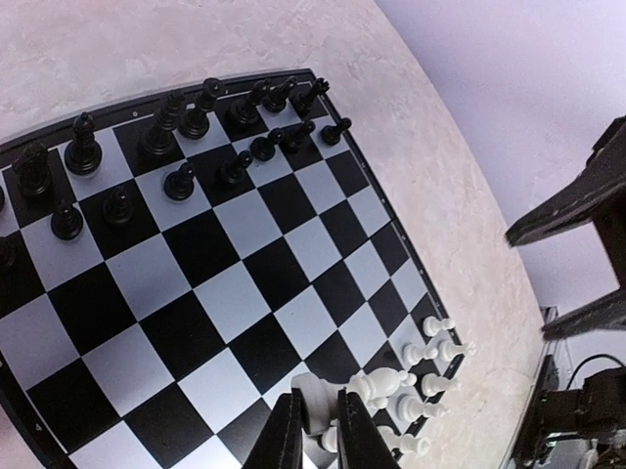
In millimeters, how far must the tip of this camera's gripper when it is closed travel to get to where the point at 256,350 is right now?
81

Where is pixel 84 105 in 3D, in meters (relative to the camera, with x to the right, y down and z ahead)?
(-0.134, -0.076, 0.162)

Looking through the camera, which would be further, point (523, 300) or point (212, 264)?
point (523, 300)

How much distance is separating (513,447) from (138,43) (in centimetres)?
55.9

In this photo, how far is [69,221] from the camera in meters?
0.122

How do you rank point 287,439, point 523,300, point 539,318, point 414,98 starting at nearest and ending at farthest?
point 287,439 → point 414,98 → point 523,300 → point 539,318

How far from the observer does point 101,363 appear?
4.83 inches

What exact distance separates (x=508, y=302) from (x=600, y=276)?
241 millimetres

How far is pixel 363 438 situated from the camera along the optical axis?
0.217 ft

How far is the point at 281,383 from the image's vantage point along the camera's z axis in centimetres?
17.1

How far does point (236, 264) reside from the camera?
0.579 feet

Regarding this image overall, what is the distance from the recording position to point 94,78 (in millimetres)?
168

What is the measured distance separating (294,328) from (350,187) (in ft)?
0.366

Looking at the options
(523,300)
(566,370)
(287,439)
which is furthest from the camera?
(566,370)

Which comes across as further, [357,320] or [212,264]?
[357,320]

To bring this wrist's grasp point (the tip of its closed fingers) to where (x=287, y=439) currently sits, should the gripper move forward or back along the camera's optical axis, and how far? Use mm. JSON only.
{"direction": "back", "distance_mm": 27}

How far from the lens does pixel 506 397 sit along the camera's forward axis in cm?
33.7

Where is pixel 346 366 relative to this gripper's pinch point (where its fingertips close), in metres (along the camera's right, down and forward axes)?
(0.018, 0.029, 0.104)

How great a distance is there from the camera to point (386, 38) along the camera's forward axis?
41.0cm

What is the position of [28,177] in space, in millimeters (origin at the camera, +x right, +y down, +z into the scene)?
(-122, -25, 111)

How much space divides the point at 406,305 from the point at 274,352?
0.375 ft

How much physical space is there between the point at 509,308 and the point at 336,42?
38.1cm

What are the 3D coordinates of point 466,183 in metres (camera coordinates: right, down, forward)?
(0.193, -0.066, 0.408)

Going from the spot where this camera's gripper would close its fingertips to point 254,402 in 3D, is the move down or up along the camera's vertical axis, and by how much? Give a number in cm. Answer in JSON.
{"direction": "down", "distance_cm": 3.3}

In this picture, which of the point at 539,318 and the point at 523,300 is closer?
the point at 523,300

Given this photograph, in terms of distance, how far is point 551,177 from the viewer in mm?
448

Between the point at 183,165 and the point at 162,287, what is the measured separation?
0.189 feet
